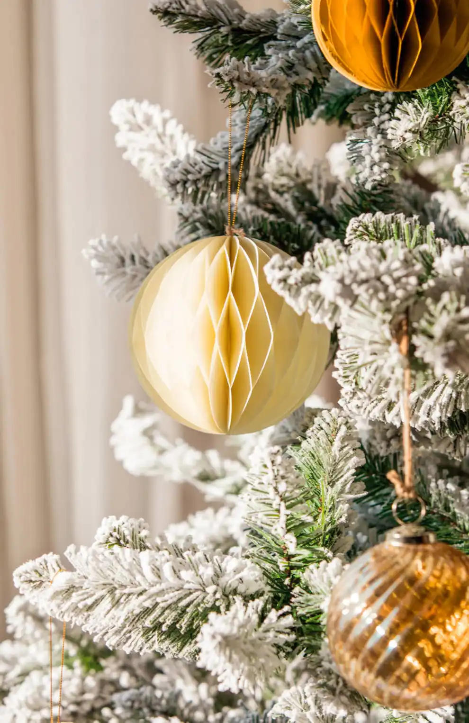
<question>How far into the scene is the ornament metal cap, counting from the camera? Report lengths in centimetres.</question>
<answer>about 38.3 centimetres</answer>
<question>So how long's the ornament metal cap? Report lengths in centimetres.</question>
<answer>about 1.9 centimetres</answer>
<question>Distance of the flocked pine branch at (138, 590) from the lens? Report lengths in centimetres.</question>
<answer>about 44.3 centimetres</answer>
